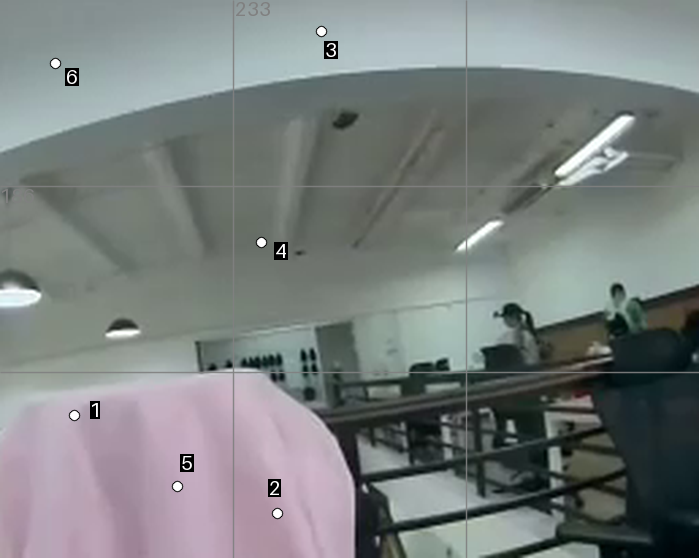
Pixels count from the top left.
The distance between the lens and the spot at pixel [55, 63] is 142 cm.
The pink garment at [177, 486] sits 31 cm from the camera.
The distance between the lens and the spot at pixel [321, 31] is 168 cm.
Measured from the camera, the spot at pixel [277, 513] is 31 cm away.
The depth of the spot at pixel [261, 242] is 644 cm.
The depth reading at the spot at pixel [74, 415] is 31 cm.
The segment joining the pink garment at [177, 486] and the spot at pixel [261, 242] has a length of 630 cm.
